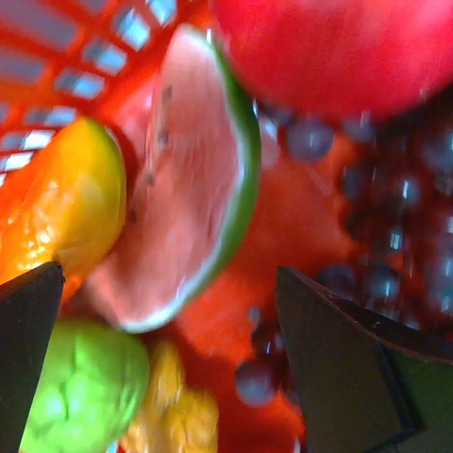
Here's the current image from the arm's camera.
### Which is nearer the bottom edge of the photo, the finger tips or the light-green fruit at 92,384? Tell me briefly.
The light-green fruit at 92,384 is nearer the bottom of the photo than the finger tips.

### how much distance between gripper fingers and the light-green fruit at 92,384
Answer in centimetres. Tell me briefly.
Something like 6.1 centimetres.

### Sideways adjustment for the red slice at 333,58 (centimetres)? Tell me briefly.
4.1 centimetres right, more or less.

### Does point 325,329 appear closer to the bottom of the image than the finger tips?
Yes.

